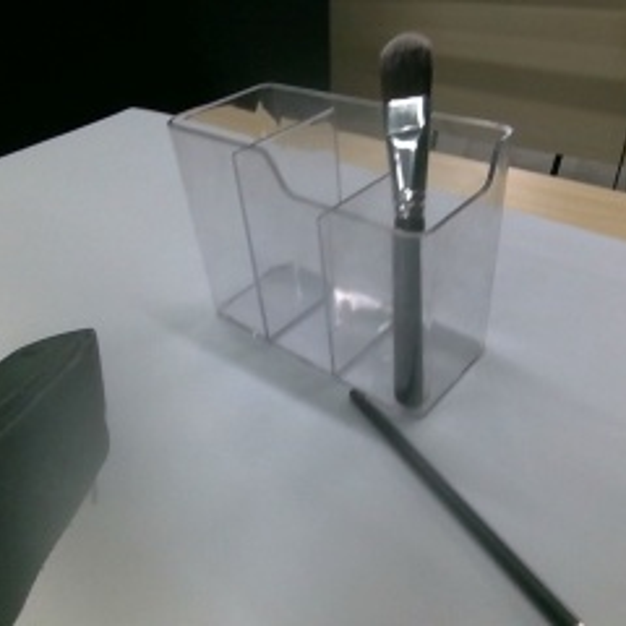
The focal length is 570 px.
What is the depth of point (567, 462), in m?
0.203
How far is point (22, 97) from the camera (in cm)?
80.8
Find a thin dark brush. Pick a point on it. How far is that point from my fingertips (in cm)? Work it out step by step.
Where the fingertips would meet: pixel (367, 354), depth ≈ 11.2 cm
Thin dark brush: pixel (405, 53), depth ≈ 21.0 cm
Ahead = object depth - fingertip depth = 21.0 - 11.2 = 9.8 cm
Right of the fingertips ≈ 2.2 cm
Down from the fingertips ≈ -10.5 cm
Total distance = √(ahead² + right² + down²) = √(9.8² + 2.2² + (-10.5)²) = 14.5 cm
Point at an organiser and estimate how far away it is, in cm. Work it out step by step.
Pixel: (306, 298)
Opposite edges: (194, 223), (492, 276)
Size in pixels = √((492 - 194)² + (276 - 223)²) = 303 px
Physical size ≈ 13.2 cm
Depth = focal length · physical size / size in pixels = 570 · 13.2 / 303 = 24.8 cm
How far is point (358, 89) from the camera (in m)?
1.644
